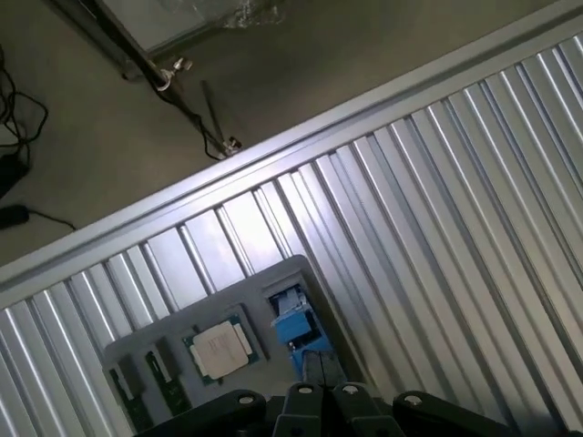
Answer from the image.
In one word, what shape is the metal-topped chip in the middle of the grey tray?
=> Square
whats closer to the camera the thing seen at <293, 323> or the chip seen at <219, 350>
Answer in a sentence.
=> Between the thing seen at <293, 323> and the chip seen at <219, 350>, the one that comes first in depth is the thing seen at <293, 323>.
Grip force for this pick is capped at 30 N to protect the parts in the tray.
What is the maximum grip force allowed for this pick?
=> 30 N
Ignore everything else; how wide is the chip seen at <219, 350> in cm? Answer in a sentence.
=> The estimated width of the chip seen at <219, 350> is 4.9 centimeters.
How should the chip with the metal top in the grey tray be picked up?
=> Hold it gently by its edges and avoid touching the contacts underneath.
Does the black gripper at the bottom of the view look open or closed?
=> It looks closed
